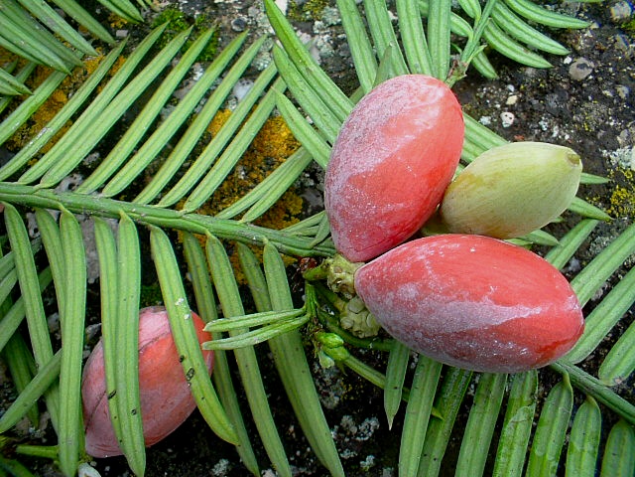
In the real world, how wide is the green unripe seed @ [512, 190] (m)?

0.010 meters

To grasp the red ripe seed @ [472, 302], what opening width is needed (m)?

0.014 meters

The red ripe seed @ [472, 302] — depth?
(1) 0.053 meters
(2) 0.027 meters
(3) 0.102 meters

(3) 0.102 meters

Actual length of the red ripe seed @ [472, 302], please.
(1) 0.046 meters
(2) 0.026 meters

(2) 0.026 meters

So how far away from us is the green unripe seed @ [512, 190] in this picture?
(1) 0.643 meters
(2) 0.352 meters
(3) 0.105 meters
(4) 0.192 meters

(3) 0.105 meters

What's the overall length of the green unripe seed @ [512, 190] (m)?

0.017 meters

